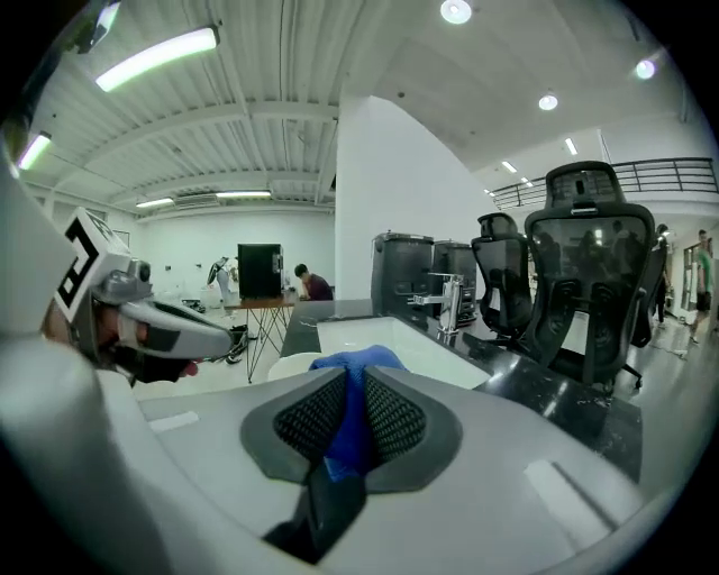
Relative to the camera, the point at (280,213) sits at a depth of 3.884 m.
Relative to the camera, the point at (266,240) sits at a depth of 3.825 m.
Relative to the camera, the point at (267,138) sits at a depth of 1.829 m.
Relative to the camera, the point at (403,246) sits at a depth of 1.480 m.
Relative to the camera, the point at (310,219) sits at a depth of 4.140 m.
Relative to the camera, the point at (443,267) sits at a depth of 1.866 m.
